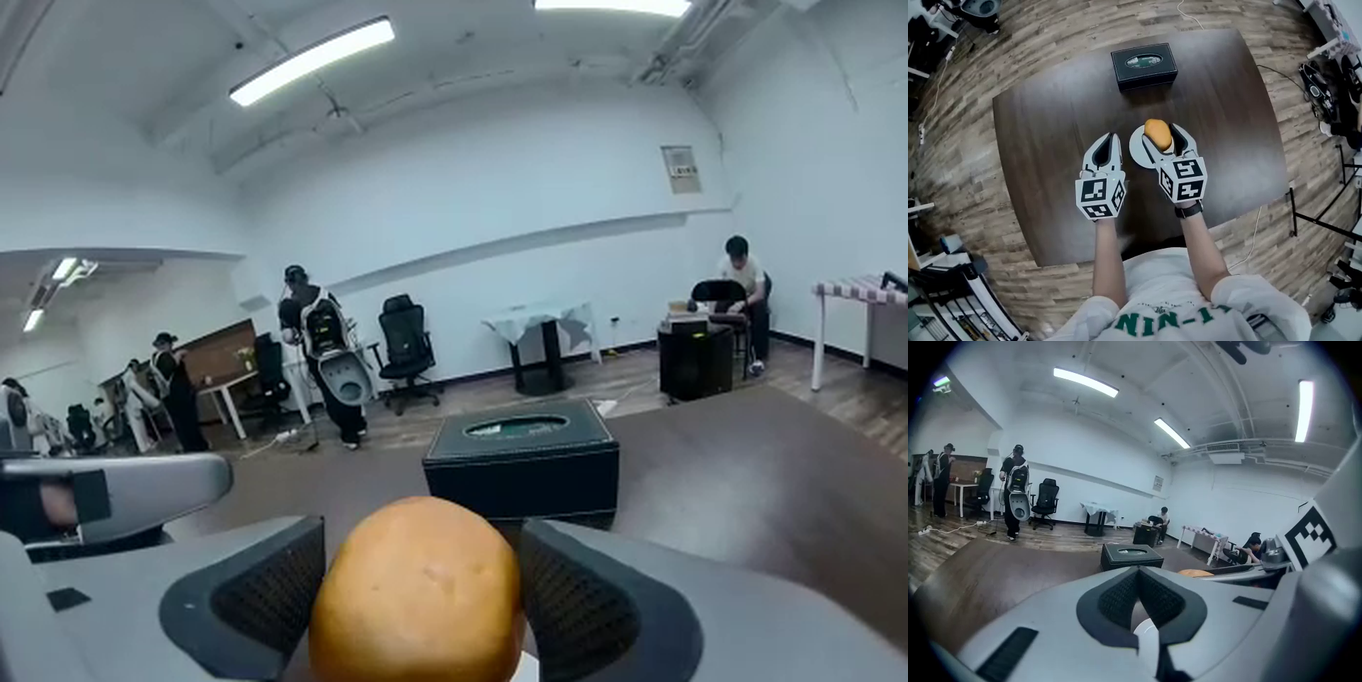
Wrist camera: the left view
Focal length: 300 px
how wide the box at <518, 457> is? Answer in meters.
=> 0.148 m
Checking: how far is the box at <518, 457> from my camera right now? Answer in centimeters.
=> 29.5 cm
